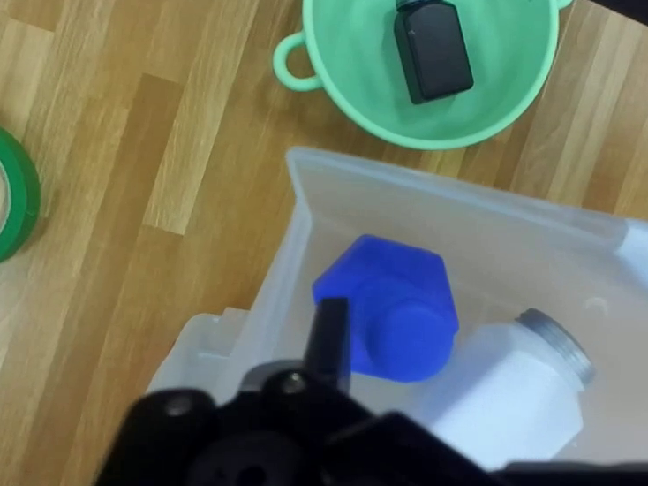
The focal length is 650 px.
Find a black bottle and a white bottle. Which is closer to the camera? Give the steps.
Black bottle: at (434, 49), depth ≈ 40.5 cm
White bottle: at (501, 403), depth ≈ 19.2 cm
Compare the depths: 19.2 < 40.5
Answer: white bottle
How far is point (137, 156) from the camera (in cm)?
41.6
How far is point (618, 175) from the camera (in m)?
0.483
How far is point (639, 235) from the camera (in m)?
0.165
